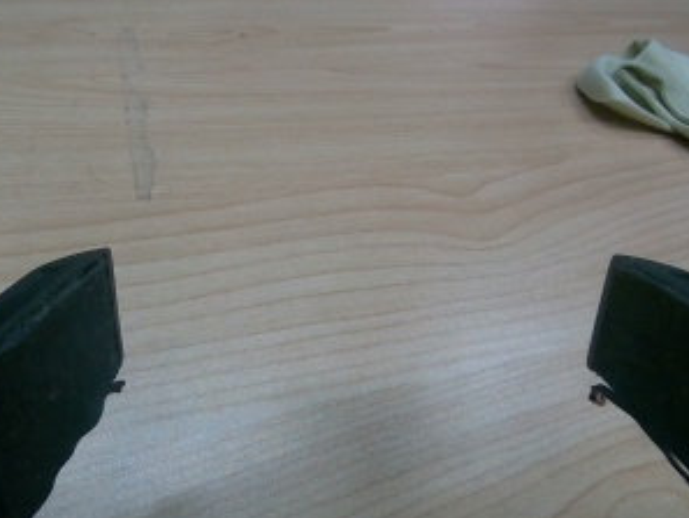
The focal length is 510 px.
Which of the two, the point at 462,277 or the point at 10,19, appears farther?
the point at 10,19

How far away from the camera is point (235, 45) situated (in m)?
0.28

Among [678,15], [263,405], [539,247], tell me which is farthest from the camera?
[678,15]

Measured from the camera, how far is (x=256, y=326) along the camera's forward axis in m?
0.15

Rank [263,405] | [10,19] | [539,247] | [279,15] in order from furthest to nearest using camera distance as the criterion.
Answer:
[279,15], [10,19], [539,247], [263,405]

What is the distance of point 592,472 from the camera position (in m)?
0.13

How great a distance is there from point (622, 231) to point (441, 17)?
0.723 feet

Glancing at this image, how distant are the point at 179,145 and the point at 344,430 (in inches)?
5.40

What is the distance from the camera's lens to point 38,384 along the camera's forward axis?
0.210 feet

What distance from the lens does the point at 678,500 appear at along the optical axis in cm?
12.9

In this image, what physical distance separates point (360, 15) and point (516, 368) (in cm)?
27.4

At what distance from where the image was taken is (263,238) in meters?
0.17

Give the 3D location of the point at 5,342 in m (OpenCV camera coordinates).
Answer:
(-0.041, 0.010, 0.058)

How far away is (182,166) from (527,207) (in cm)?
13.8

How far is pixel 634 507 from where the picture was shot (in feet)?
0.41

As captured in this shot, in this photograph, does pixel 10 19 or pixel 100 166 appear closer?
pixel 100 166

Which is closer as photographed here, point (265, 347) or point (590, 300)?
point (265, 347)

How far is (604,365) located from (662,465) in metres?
0.06

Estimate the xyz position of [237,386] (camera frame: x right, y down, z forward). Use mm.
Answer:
(-29, 34, 132)

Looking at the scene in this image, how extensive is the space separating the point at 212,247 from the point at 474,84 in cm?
18.6

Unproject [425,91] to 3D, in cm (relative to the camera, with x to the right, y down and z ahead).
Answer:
(4.2, -8.8, 26.7)

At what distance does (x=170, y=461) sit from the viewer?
0.380 ft

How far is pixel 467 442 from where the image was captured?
0.430ft
